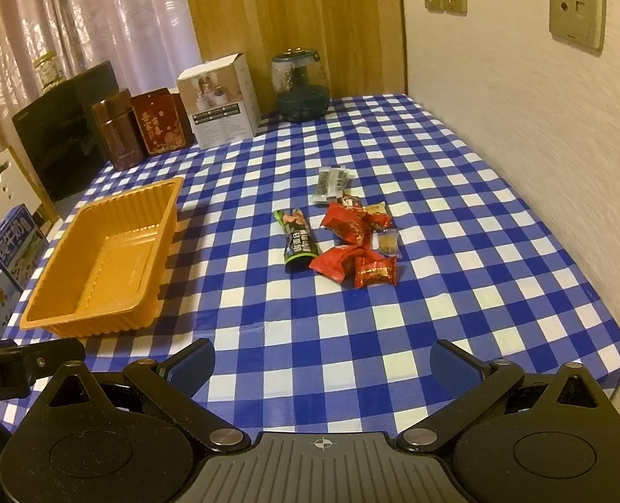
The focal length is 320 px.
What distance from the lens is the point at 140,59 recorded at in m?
1.302

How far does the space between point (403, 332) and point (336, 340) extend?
64mm

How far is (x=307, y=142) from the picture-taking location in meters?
0.634

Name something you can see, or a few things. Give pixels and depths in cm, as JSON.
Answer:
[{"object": "snack packets", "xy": [346, 236], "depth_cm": 38.6}]

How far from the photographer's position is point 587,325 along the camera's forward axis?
0.246 m

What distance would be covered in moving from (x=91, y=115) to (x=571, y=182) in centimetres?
116.2

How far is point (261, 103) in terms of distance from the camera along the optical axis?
784 mm

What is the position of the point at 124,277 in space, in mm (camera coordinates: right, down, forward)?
(-273, 35, 428)

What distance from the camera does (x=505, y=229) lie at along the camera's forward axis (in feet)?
1.217

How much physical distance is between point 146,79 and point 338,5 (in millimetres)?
1227

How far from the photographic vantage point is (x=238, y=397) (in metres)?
0.274

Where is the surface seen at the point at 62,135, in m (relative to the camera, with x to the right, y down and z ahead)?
(-0.804, -0.380, 0.793)

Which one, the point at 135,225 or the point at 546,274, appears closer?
the point at 546,274

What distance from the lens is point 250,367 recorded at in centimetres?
29.6

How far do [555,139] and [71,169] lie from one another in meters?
1.255

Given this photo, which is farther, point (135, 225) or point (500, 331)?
point (135, 225)

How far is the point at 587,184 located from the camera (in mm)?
267

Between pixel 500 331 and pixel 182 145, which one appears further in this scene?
pixel 182 145
